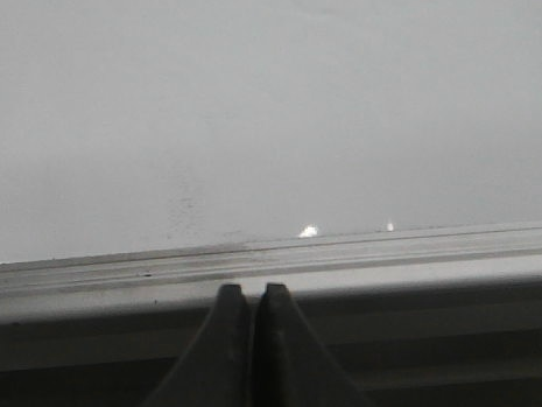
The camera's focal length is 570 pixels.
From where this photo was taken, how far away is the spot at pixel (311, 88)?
approx. 186 mm
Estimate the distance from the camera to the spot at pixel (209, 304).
approx. 181 mm
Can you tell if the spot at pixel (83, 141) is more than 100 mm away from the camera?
yes
